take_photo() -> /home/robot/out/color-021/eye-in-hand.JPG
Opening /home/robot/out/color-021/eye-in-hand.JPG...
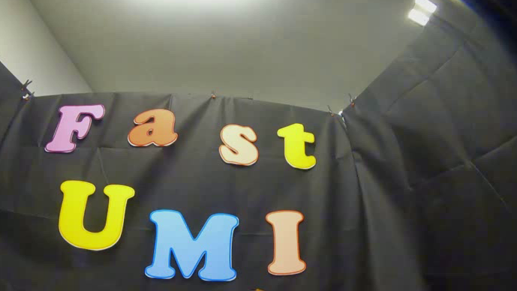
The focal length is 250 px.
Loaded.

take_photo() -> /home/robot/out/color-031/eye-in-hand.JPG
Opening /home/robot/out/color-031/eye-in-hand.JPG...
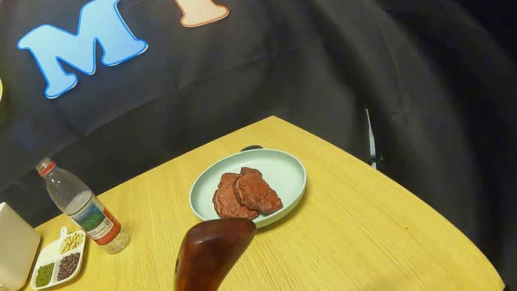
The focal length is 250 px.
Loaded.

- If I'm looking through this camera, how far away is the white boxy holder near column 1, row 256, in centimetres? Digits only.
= 22.5
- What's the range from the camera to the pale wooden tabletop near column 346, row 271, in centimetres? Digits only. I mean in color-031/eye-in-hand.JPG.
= 24.0
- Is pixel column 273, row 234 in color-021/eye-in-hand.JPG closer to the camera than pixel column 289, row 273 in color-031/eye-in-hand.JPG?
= no
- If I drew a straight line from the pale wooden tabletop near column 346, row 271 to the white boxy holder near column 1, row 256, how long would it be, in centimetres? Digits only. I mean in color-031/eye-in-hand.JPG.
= 64.3
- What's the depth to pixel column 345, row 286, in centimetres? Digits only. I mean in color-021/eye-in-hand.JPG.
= 78.0
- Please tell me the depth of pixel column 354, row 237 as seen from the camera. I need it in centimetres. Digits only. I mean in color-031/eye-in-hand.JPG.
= 28.4
